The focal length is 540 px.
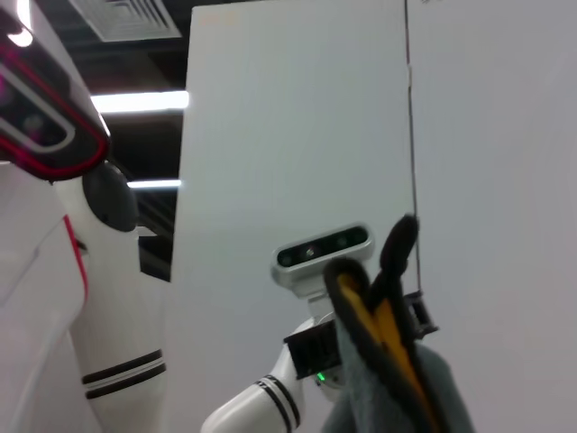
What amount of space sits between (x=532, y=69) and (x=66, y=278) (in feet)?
2.44

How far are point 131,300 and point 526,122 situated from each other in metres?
0.64

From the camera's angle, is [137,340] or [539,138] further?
[539,138]

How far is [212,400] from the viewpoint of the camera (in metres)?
0.81

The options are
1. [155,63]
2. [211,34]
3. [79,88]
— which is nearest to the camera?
[79,88]

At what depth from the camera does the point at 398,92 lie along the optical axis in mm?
879

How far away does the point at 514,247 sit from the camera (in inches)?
30.99

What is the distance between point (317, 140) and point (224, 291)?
0.938 feet

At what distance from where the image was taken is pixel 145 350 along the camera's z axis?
464 mm

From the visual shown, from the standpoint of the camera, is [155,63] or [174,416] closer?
[174,416]

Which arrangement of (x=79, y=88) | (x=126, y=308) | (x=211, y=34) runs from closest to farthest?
(x=79, y=88) < (x=126, y=308) < (x=211, y=34)

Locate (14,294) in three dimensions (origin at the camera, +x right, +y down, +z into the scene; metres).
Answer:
(-0.168, 0.046, 0.331)

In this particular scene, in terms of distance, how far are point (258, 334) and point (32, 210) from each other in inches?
20.64

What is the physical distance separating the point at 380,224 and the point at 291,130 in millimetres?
218

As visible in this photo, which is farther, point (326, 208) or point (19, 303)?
point (326, 208)

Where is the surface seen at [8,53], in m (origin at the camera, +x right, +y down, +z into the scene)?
(-0.135, -0.077, 0.259)

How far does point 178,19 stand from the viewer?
2463 millimetres

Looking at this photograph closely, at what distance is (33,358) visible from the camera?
0.35 meters

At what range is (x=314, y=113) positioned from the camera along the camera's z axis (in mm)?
902

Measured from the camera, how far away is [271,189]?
0.88m

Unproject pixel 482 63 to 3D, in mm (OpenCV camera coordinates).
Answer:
(294, -241, 860)

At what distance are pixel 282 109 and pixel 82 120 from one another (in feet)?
2.10

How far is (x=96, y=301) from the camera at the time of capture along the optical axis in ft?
1.45
